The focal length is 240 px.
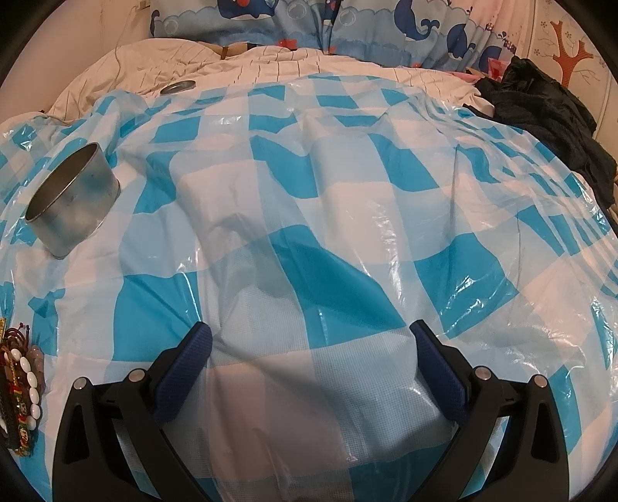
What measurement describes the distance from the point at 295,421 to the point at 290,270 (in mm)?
64

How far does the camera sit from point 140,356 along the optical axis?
0.084 metres

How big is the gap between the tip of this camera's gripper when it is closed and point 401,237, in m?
0.071

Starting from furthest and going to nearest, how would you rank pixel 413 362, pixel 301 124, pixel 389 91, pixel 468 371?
pixel 389 91 > pixel 301 124 > pixel 413 362 > pixel 468 371

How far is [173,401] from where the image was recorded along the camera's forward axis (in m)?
0.064

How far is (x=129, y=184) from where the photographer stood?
0.159m

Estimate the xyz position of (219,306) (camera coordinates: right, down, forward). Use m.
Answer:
(-0.042, 0.022, 0.103)

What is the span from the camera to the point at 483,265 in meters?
0.116

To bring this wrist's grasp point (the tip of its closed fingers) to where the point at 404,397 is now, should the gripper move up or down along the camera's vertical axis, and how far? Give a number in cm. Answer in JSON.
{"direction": "down", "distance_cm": 1.8}

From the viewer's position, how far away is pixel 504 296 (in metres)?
0.103

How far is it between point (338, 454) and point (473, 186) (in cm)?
21.0

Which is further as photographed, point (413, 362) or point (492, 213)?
point (492, 213)

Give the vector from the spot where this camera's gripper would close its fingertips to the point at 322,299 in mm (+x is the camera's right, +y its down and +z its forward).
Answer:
(4, -19, -28)

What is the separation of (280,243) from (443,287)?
8.8cm

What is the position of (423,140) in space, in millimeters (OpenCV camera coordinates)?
(114, -118, 197)

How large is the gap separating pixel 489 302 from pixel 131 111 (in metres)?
0.495

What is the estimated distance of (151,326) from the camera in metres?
0.094

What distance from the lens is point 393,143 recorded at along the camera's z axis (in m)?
0.183

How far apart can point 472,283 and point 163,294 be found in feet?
0.549

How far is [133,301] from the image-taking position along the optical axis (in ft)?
0.325

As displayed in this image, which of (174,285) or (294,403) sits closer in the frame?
(294,403)

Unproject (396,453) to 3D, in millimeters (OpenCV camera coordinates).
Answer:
(34, 76, 65)

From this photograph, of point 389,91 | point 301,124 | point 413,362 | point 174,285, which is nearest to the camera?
point 413,362

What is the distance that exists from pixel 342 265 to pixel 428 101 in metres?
0.533

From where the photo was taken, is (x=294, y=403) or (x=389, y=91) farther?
(x=389, y=91)

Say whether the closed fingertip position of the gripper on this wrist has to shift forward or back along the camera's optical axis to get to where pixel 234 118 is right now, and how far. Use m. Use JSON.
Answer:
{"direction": "forward", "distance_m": 0.095}

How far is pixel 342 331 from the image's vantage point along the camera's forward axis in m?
0.094
